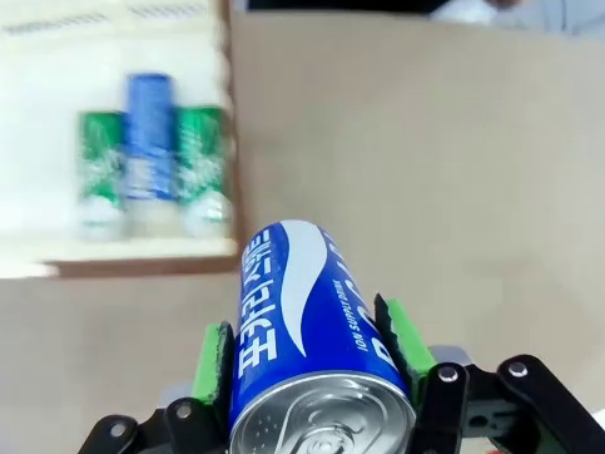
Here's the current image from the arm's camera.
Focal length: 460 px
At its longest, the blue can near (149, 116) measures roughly 12.8 cm.
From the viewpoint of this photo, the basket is 45.5 cm away.
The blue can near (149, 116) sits 43.8 cm from the camera.
